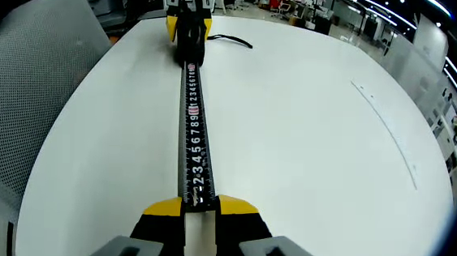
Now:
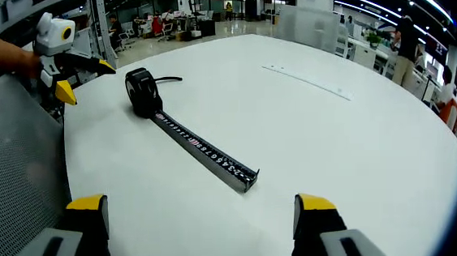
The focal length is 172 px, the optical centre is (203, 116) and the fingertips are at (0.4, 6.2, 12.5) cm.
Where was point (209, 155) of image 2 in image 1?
[190, 136]
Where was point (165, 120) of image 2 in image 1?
[191, 73]
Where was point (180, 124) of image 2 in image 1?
[201, 84]
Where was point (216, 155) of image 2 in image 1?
[199, 140]
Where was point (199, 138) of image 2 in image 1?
[203, 109]
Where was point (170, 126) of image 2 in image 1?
[189, 81]
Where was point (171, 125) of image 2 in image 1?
[191, 81]
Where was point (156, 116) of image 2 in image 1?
[187, 65]
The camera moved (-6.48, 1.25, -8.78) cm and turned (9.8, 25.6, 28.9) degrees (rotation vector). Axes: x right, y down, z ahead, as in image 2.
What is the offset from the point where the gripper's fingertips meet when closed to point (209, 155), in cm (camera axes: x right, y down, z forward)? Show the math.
In image 1: (190, 136)
Lens distortion: small
Corrected for the turn = (190, 136) rotated by (-9.8, -25.6, -28.9) degrees = (128, 197)
Parallax in x = 128 - 209 = -81 px
Pixels from centre = 128 - 203 = -75 px
Depth = (focal length * move right - pixels from centre * move ahead) / parallax = (172 * (-6.48) - (-75) * (-8.78)) / (-81) = (-1114.56 - 658.5) / (-81) = -1773.06 / (-81) = 21.9 cm
Right of the camera = (x - centre x) * depth / focal length = (209 - 203) * 21.9 / 172 = 0.8 cm
Down from the camera = (y - centre y) * depth / focal length = (155 - 116) * 21.9 / 172 = 5.0 cm
From the fingertips = (right, down, depth) - fingertips = (0.8, 5.0, 21.9) - (0.4, 6.2, 12.5) = (0.4, -1.2, 9.4) cm
Would closing now pinch that exact spot? no
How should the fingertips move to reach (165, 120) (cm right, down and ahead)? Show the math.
In image 1: (191, 73)
Lens distortion: small
Corrected for the turn = (191, 73) rotated by (-9.8, -25.6, -28.9) degrees = (94, 132)
Parallax in x = 94 - 165 = -71 px
Pixels from centre = 94 - 203 = -109 px
Depth = (focal length * move right - pixels from centre * move ahead) / parallax = (172 * (-6.48) - (-109) * (-8.78)) / (-71) = (-1114.56 - 957.02) / (-71) = -2071.58 / (-71) = 29.2 cm
Right of the camera ~ -6.6 cm
Down from the camera ~ 0.6 cm
From the fingertips = (right, down, depth) - fingertips = (-6.6, 0.6, 29.2) - (0.4, 6.2, 12.5) = (-7.0, -5.6, 16.7) cm
Would closing now pinch that exact spot? no
